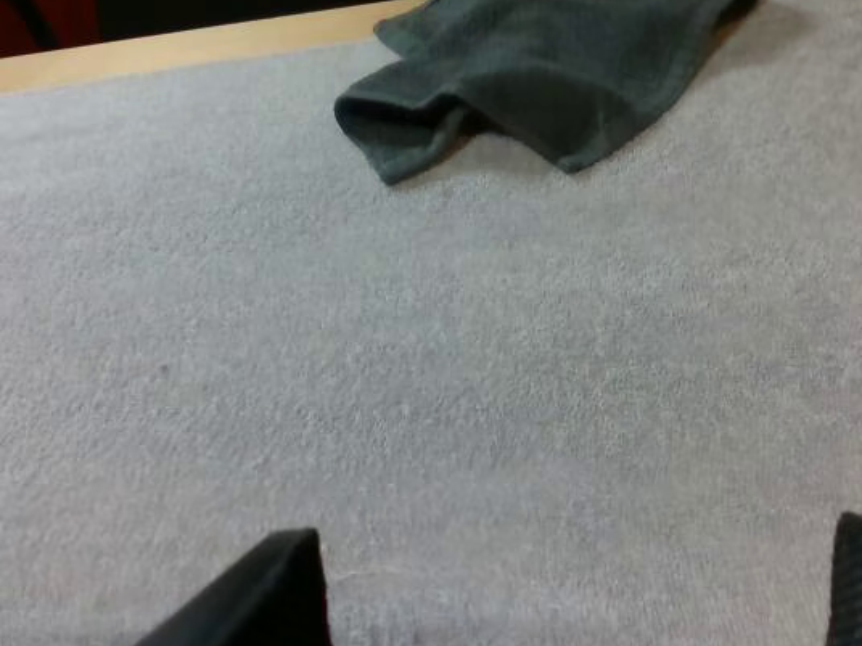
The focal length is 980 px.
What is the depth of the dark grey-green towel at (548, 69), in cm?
57.8
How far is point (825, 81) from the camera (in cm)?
55.6
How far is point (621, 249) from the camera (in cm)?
48.8
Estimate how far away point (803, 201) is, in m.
0.49
